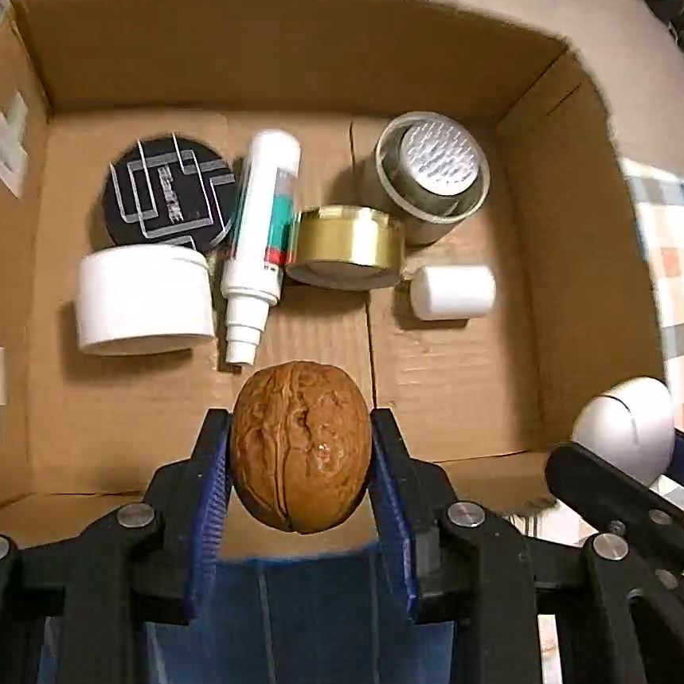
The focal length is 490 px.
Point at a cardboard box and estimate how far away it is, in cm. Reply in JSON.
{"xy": [210, 60], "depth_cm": 25.4}
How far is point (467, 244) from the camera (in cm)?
30.6
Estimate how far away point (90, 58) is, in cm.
23.6
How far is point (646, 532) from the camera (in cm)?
8.3
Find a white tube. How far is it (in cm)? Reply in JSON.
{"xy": [267, 211], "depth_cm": 25.8}
